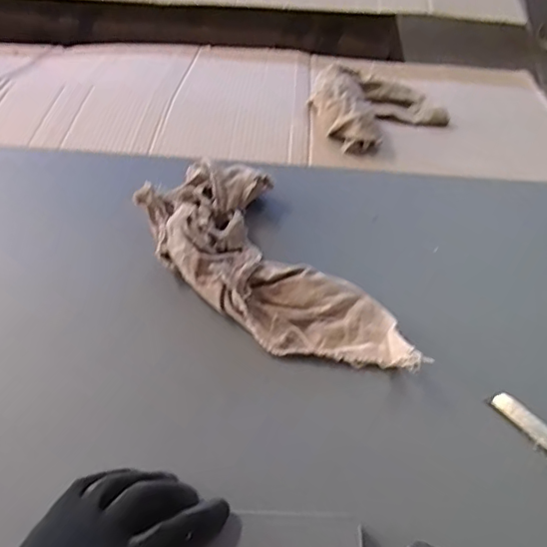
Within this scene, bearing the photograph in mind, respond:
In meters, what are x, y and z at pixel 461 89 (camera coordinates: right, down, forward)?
(0.280, -0.274, 0.837)

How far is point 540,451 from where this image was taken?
1.436 feet

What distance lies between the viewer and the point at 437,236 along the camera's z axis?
750mm

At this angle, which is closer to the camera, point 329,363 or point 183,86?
point 329,363

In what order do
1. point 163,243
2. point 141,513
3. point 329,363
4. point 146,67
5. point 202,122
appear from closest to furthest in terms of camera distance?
1. point 141,513
2. point 329,363
3. point 163,243
4. point 202,122
5. point 146,67

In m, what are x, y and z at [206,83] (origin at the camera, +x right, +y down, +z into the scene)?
(-0.096, -0.271, 0.801)

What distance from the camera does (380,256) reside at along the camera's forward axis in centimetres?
76.1

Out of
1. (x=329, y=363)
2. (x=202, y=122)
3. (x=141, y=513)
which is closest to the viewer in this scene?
(x=141, y=513)

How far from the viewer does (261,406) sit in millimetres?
472

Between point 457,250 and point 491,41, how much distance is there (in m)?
1.78

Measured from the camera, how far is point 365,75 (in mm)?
819

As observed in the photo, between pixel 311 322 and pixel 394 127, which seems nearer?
pixel 311 322

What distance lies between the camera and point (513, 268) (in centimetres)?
74.2

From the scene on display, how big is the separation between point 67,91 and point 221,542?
2.062 ft

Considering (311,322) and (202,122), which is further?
(202,122)

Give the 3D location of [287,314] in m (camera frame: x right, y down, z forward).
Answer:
(0.013, 0.037, 0.503)

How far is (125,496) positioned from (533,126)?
2.272ft

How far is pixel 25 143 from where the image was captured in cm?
66.7

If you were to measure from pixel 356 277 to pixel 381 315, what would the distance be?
0.853 feet

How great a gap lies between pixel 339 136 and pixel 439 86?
0.818ft

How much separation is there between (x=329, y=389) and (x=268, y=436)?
0.209ft

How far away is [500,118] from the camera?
776mm

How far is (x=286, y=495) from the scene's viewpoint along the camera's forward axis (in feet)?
1.44
